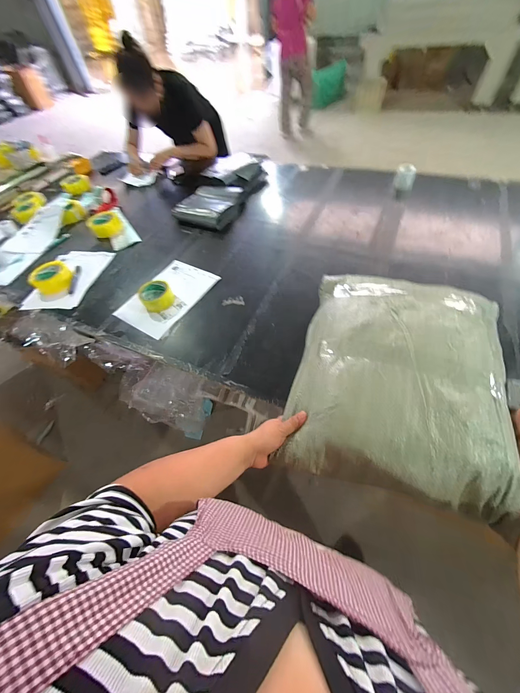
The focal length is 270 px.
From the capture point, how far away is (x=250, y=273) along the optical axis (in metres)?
0.871

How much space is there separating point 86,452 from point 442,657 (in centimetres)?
198.1

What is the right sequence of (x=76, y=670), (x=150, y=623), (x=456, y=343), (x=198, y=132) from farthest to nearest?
1. (x=198, y=132)
2. (x=456, y=343)
3. (x=150, y=623)
4. (x=76, y=670)

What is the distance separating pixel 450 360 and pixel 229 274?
65.5 centimetres

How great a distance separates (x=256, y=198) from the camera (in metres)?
1.282

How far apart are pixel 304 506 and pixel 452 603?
0.595 m

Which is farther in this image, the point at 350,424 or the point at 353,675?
the point at 350,424

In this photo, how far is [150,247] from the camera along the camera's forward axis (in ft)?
3.416

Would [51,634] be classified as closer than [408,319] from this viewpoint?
Yes

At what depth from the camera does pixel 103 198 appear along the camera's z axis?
122.6cm

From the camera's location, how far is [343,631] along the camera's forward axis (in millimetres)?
215

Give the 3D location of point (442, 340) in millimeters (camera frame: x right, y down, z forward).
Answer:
(339, -11, 492)

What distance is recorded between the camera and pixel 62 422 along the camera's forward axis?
1691 millimetres

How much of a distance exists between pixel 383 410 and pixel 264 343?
362 mm

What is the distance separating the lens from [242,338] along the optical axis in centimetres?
73.6

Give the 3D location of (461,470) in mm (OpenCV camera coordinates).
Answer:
(292, 181, 386)

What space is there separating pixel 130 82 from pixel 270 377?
1.602 metres

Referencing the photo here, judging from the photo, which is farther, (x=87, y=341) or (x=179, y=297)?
(x=87, y=341)

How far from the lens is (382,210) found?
1.015 m

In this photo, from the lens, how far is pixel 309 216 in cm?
106.2

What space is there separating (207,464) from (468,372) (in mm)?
472

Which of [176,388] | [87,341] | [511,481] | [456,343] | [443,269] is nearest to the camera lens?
[511,481]

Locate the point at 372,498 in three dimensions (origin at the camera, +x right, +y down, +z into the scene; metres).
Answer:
(0.491, 0.664, 1.156)
